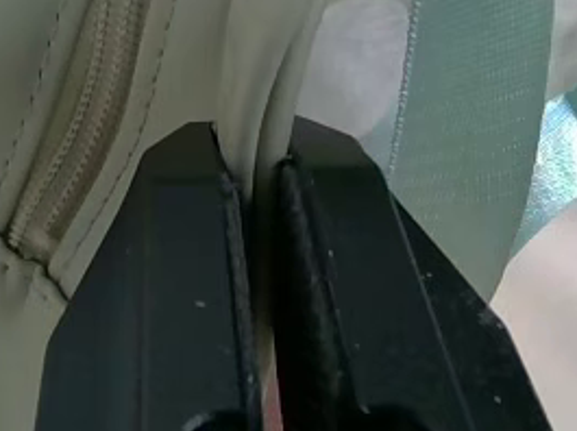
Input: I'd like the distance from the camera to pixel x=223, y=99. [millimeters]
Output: Its depth is about 96 mm.
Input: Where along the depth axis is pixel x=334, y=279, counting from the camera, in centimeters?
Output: Its depth is about 7.0 cm.
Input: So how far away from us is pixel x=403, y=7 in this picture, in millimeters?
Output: It's roughly 108 mm from the lens.
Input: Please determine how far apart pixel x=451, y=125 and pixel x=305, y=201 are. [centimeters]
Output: I'd say 5.3 cm.
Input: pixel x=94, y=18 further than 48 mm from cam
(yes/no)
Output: yes
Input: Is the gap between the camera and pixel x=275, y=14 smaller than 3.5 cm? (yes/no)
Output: no
